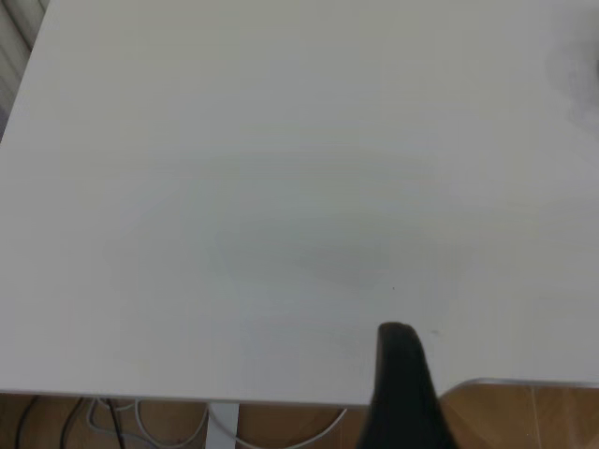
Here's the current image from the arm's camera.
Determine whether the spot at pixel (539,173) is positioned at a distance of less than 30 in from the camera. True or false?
True.
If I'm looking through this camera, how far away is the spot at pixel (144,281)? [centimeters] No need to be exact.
Approximately 49 cm.
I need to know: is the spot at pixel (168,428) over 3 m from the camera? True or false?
False.
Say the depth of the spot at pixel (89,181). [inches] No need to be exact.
It's 21 in away.
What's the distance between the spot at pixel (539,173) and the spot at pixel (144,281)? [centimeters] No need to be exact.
Around 37 cm, point to point.
